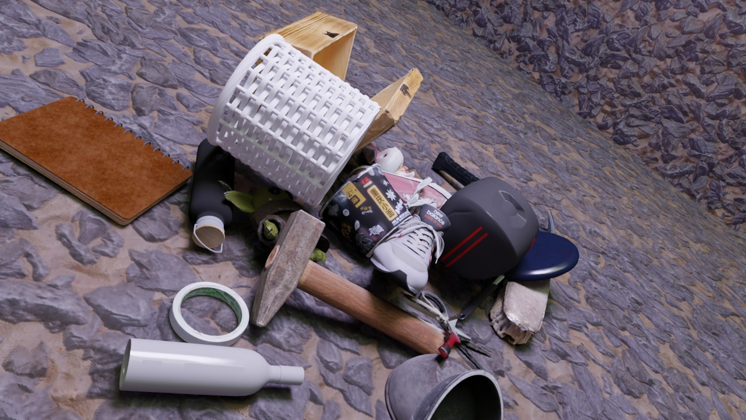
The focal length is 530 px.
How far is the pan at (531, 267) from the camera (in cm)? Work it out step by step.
Edges: (548, 231), (459, 321)
True span across the view ≈ 23.8 cm
Span in pixels = √((548 − 459)² + (321 − 231)²) = 127 px
Distance from the camera = focal length × true span ÷ span in pixels = 530 × 23.8 ÷ 127 = 99.3 cm
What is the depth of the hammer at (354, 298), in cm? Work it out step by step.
Edges: (251, 306), (444, 338)
True span across the view ≈ 27.4 cm
Span in pixels = √((444 − 251)² + (338 − 306)²) = 196 px
Distance from the camera = focal length × true span ÷ span in pixels = 530 × 27.4 ÷ 196 = 74.1 cm
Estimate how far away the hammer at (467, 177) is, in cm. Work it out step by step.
Edges: (434, 161), (554, 229)
True span across the view ≈ 32.0 cm
Span in pixels = √((554 − 434)² + (229 − 161)²) = 138 px
Distance from the camera = focal length × true span ÷ span in pixels = 530 × 32.0 ÷ 138 = 122.9 cm
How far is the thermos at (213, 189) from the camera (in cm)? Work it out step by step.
Edges: (218, 146), (206, 249)
True span across the view ≈ 15.5 cm
Span in pixels = √((218 − 206)² + (249 − 146)²) = 104 px
Distance from the camera = focal length × true span ÷ span in pixels = 530 × 15.5 ÷ 104 = 79.0 cm
